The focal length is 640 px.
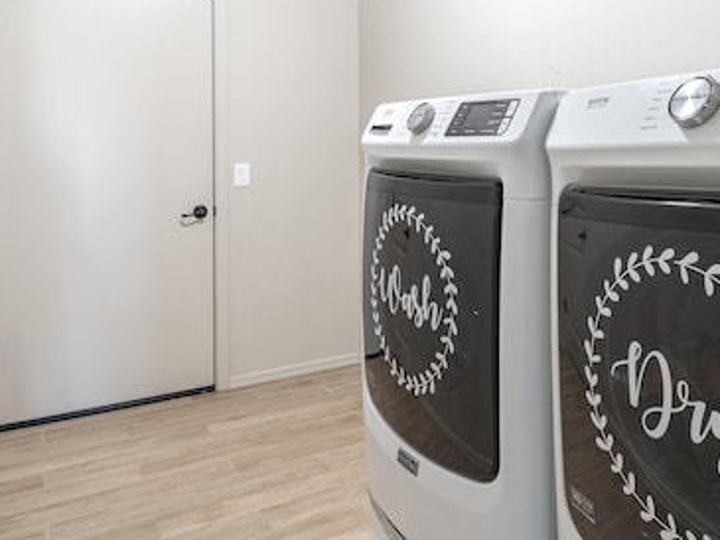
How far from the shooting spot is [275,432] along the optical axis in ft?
10.1

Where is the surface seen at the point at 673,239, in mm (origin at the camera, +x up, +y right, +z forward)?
(36, 366, 734)

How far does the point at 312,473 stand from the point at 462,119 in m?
1.91

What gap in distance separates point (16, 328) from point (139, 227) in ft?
2.32

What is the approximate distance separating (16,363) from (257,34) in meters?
2.03

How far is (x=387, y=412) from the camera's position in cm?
141

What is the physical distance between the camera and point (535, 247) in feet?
3.27

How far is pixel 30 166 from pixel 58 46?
57 cm

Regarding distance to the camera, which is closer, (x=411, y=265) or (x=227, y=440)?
(x=411, y=265)

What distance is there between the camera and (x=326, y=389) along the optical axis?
142 inches

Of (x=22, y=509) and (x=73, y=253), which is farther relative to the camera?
(x=73, y=253)

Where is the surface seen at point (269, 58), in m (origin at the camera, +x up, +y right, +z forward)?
(1.17, -0.50, 3.49)

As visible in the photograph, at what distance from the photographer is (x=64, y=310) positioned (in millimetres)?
3188

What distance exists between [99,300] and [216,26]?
151 cm

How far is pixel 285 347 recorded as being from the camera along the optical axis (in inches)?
148

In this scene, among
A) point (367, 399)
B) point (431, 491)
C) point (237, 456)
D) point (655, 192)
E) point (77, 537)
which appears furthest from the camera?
point (237, 456)

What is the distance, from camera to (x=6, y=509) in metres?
2.47

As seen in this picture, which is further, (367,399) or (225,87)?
(225,87)

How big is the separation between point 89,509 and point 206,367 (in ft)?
3.83

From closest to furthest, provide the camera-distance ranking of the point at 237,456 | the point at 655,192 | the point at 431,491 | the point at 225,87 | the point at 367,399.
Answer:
the point at 655,192 < the point at 431,491 < the point at 367,399 < the point at 237,456 < the point at 225,87

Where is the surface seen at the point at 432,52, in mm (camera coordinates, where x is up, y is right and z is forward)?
(1059, 357, 3041)

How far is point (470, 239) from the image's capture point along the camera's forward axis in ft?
3.60

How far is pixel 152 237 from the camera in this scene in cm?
333
